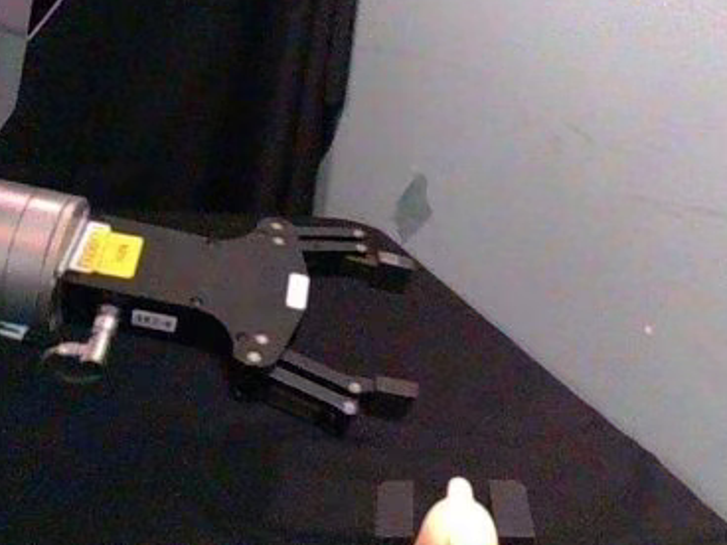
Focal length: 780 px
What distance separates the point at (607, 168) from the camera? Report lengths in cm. roughly 55.8 cm
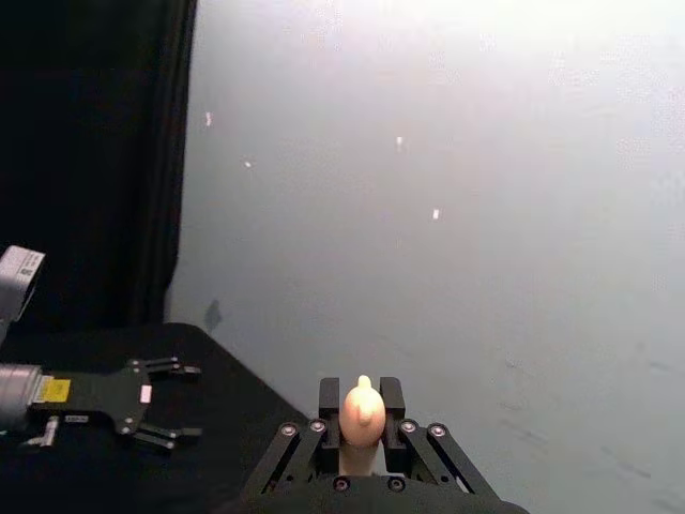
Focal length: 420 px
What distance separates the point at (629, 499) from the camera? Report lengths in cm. roughly 37.0 cm
